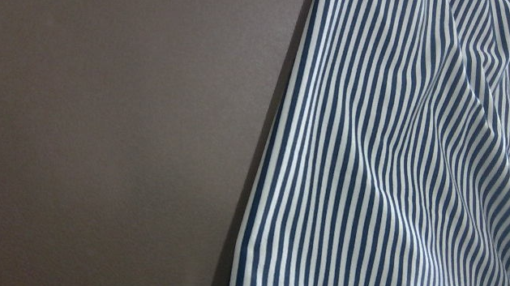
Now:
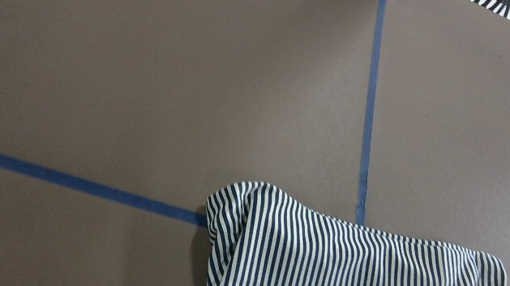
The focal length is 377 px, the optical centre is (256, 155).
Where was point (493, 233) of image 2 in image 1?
out of view
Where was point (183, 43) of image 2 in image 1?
out of view
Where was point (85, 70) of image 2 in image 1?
out of view
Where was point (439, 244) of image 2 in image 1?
out of view
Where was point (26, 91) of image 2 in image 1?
out of view
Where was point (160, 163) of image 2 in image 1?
out of view
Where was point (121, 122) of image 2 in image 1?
out of view
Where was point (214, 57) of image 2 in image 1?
out of view
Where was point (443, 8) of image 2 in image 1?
out of view
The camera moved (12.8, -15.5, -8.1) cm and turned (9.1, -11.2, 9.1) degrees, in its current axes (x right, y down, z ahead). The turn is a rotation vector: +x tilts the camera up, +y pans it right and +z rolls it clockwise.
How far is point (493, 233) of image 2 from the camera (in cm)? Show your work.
In image 1: out of view, so can't triangulate
Depth ≈ 40.6 cm
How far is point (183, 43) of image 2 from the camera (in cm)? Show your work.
In image 1: out of view, so can't triangulate
Depth ≈ 37.0 cm
